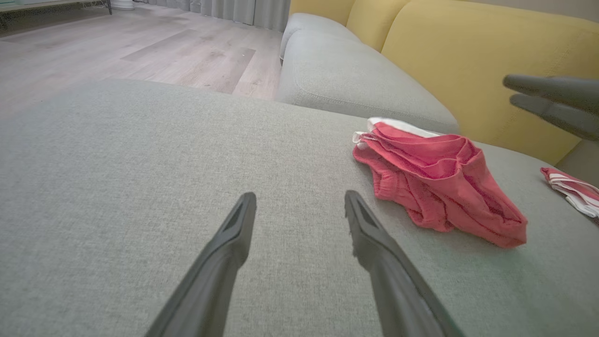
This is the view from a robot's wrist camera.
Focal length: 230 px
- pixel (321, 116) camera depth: 40.6 cm.
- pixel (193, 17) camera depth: 285.2 cm.
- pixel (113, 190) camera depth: 19.9 cm.
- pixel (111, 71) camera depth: 121.0 cm.
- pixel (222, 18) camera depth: 315.3 cm.
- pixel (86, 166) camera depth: 21.4 cm.
